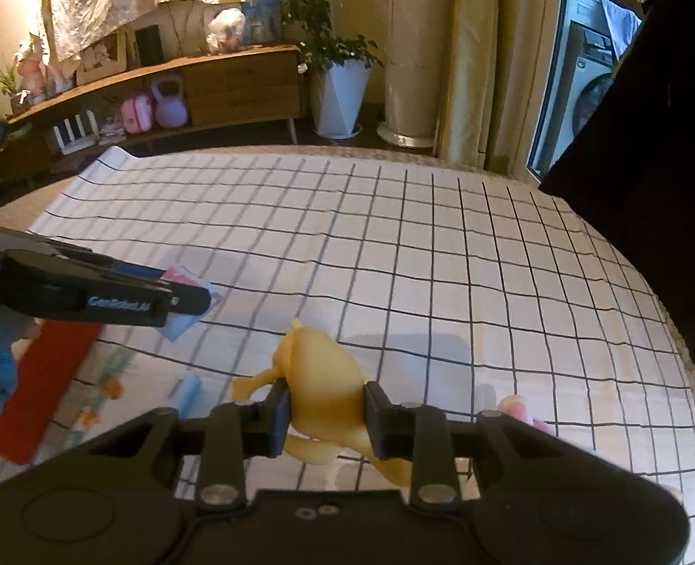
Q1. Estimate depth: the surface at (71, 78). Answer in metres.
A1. 1.309 m

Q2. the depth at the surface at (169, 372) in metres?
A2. 0.249 m

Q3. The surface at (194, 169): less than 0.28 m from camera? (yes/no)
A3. no

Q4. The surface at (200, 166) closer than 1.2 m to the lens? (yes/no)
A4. yes

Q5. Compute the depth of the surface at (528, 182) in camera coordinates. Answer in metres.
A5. 1.333 m

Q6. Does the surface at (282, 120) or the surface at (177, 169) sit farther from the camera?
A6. the surface at (282, 120)

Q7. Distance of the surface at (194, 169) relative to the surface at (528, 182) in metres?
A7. 1.292 m

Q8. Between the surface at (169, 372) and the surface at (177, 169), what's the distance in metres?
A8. 0.396 m

